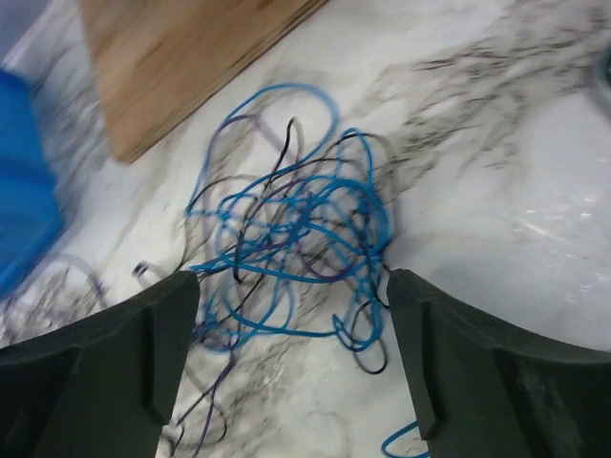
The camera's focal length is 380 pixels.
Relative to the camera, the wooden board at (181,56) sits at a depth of 0.26 m.
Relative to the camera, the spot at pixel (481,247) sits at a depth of 0.16 m.
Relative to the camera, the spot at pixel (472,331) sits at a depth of 0.08 m.
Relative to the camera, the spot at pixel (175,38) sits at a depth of 0.27 m.
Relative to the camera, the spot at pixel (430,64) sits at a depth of 0.19 m.
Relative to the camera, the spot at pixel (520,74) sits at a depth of 0.17 m.
